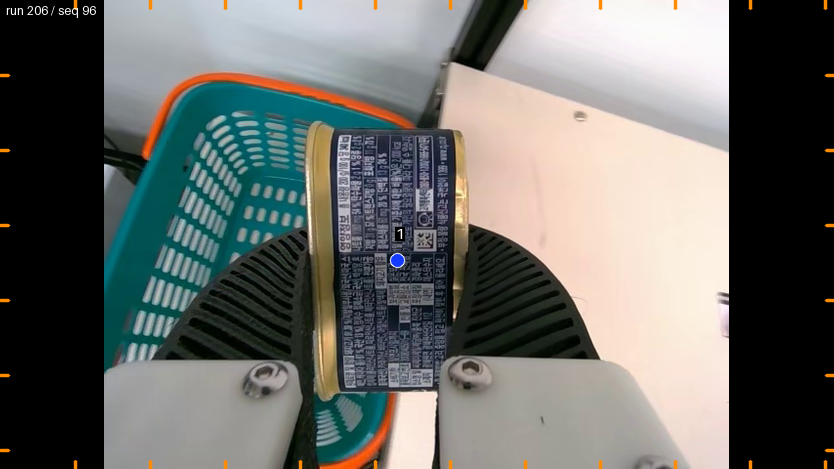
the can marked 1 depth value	116 mm.
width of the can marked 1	46 mm.
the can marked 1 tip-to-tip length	82 mm.
